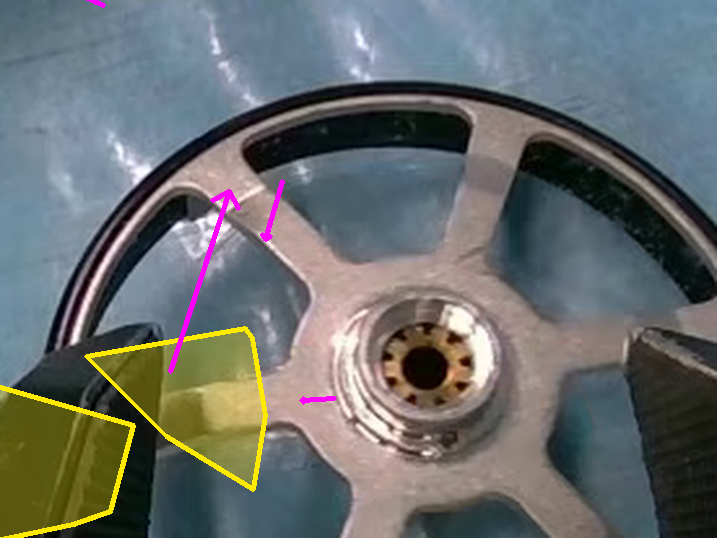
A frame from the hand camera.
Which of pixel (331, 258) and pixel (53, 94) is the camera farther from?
pixel (53, 94)
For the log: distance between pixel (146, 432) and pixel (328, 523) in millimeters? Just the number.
41
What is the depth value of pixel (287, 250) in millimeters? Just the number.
114
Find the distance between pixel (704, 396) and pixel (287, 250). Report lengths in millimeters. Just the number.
46
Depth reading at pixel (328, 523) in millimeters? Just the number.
127
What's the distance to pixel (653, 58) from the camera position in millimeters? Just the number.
145
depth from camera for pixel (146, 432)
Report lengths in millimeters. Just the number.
93
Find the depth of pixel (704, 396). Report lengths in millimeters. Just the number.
89
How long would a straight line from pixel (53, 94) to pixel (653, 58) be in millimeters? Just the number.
87
